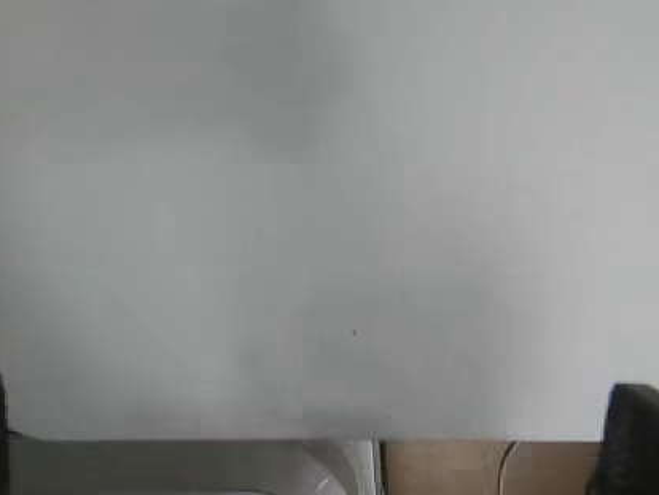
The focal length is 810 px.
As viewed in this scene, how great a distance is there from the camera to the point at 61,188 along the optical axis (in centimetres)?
33.1

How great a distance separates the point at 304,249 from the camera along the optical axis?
32.9cm

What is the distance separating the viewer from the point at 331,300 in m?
0.333

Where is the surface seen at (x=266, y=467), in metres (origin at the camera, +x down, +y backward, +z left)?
(0.164, -0.616, 0.047)

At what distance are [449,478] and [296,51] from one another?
331 millimetres

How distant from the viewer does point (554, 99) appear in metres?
0.307

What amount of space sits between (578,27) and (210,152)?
146 millimetres

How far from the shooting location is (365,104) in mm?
313

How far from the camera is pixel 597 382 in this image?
0.332 m

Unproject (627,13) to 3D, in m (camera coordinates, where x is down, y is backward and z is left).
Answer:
(-0.085, -0.298, -0.108)

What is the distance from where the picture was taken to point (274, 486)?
2.032ft

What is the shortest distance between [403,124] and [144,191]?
10.8 cm

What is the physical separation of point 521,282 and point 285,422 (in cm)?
11.4

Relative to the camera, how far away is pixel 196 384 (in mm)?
347

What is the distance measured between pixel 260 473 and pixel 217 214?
1.124 feet

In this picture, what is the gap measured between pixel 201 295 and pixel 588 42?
0.180m

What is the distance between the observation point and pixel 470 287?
0.327m

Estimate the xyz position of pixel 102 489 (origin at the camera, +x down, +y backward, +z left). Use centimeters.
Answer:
(18.6, -63.1, 17.4)
